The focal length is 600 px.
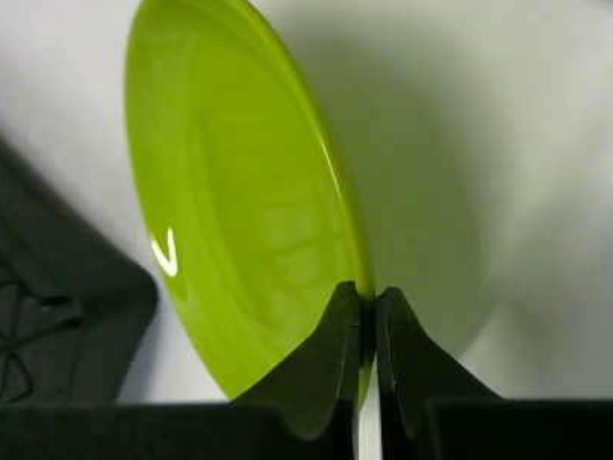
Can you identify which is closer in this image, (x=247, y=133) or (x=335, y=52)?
(x=247, y=133)

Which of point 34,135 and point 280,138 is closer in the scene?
point 280,138

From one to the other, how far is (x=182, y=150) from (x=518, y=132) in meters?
0.115

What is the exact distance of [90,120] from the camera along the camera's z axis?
0.320m

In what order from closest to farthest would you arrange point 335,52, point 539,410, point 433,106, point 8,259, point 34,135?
point 539,410 → point 433,106 → point 335,52 → point 8,259 → point 34,135

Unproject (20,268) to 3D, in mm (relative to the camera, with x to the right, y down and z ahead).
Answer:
(-130, 17, 289)

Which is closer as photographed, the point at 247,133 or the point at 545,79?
the point at 545,79

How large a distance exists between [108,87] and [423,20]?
0.588ft

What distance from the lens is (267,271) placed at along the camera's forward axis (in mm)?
203

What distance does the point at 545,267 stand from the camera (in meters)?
0.175

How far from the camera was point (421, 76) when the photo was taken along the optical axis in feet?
0.627

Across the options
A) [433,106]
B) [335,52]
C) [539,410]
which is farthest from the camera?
[335,52]

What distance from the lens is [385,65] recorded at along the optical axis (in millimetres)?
200

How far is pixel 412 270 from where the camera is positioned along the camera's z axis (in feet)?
0.680

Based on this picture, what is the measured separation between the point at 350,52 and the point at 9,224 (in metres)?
0.192

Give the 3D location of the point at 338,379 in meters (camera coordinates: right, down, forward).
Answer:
(0.005, 0.022, 0.088)

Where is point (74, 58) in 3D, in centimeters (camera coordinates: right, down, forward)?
(-11.9, -8.9, 32.0)

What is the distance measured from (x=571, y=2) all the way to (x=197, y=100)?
12.0 centimetres

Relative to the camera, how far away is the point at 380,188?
0.210m

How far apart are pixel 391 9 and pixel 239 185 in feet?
0.254

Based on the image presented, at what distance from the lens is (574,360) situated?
17.5cm

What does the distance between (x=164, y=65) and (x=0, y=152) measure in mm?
234

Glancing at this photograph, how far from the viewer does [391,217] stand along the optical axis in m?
0.209
